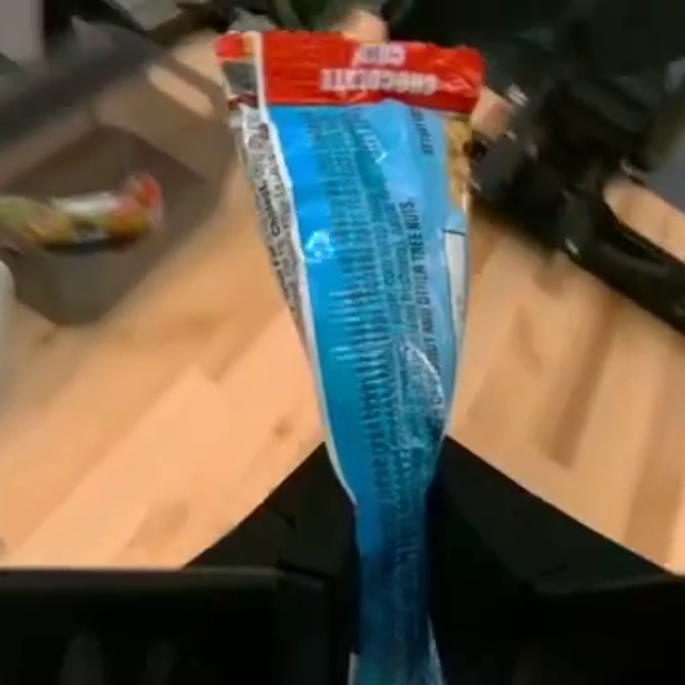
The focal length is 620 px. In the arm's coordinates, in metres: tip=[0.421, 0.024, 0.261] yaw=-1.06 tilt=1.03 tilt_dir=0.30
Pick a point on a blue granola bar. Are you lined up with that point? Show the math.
Blue granola bar: at (358, 286)
Where the gripper would land if lowered straight down: (390, 456)
Error right in the picture ≈ -0.018 m
Error up in the picture ≈ 0.007 m
Picture right, in the arm's axes = (cos(yaw), sin(yaw)) = (cos(-1.06), sin(-1.06)) = (0.489, -0.872)
Picture up, in the arm's axes = (-sin(yaw), cos(yaw)) = (0.872, 0.489)
Move = error right × picture right + error up × picture up = -0.018 × (0.489, -0.872) + 0.007 × (0.872, 0.489) = (-0.003, 0.019) m
Target = tip + move = (0.421, 0.024) + (-0.003, 0.019) = (0.418, 0.043) m
Distance to move = √((-0.003)² + 0.019²) = 0.019 m
Lined up (within 0.02 m)? 0.019 < 0.02, so yes
